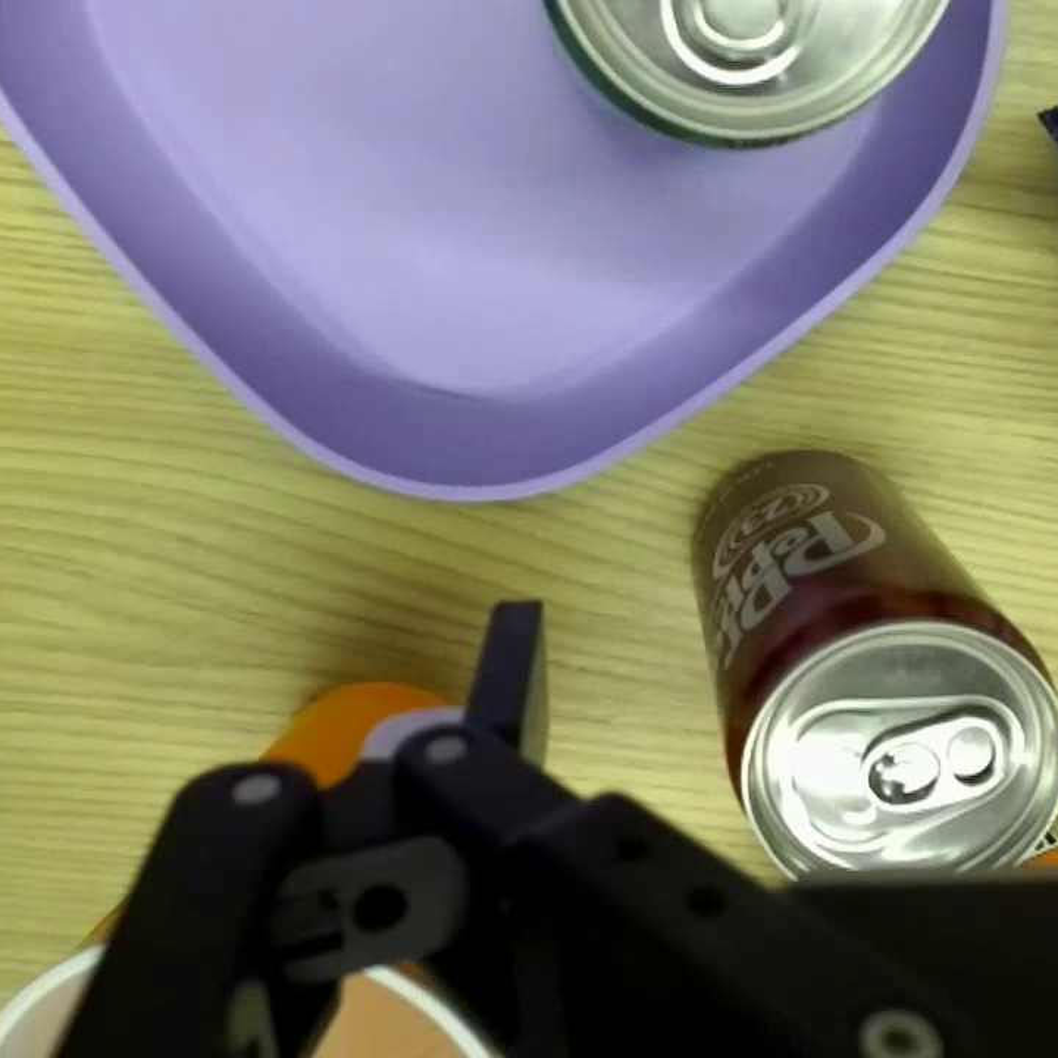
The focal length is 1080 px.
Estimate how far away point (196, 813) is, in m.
0.104
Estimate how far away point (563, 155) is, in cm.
24.0
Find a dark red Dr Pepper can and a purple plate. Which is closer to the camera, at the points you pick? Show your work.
Dark red Dr Pepper can: at (894, 722), depth ≈ 16.4 cm
Purple plate: at (476, 276), depth ≈ 24.8 cm
Depths: 16.4 < 24.8
Answer: dark red Dr Pepper can
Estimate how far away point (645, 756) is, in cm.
28.9
